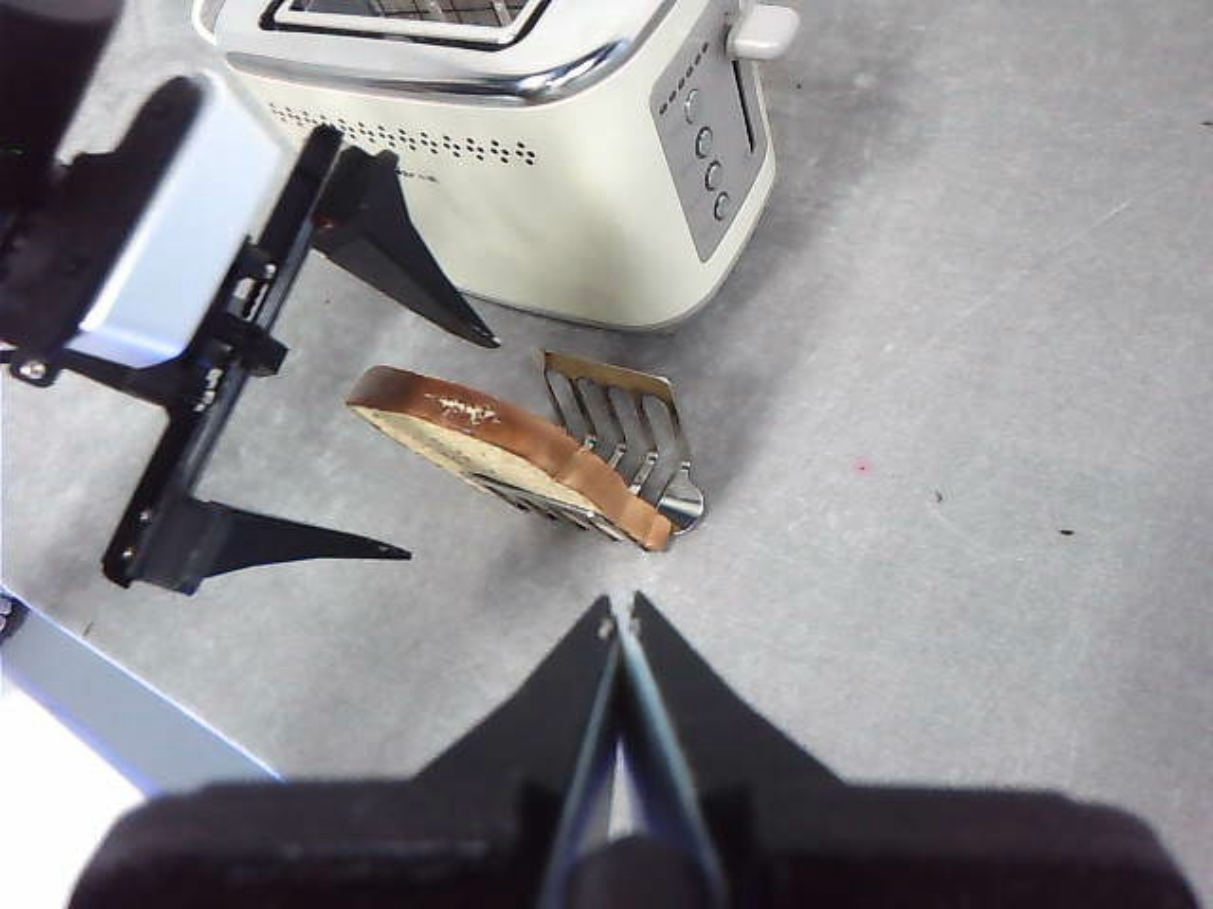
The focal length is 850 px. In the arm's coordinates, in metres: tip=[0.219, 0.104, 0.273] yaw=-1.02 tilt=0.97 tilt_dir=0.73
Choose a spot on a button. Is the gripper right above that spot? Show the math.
Button: at (762, 29)
Spot straight below the gripper: (781, 881)
Gap right in the image: about 0.033 m (measured parallel to the ground, though from here the point appears left of the landing spot)
Gap up in the image: about 0.313 m
Image right, in the arm's axes = (cos(yaw), sin(yaw)) = (cos(-1.02), sin(-1.02)) = (0.523, -0.852)
Image up, in the arm's axes = (-sin(yaw), cos(yaw)) = (0.852, 0.523)
Move = gap right * image right + gap up * image up = 0.033 * (0.523, -0.852) + 0.313 * (0.852, 0.523) = (0.284, 0.136) m
Goal = tip + move = (0.219, 0.104) + (0.284, 0.136) = (0.503, 0.240) m
Length of the move = sqrt(0.284^2 + 0.136^2) = 0.315 m
Lined up (within 0.02 m)? 0.315 >= 0.02, so no
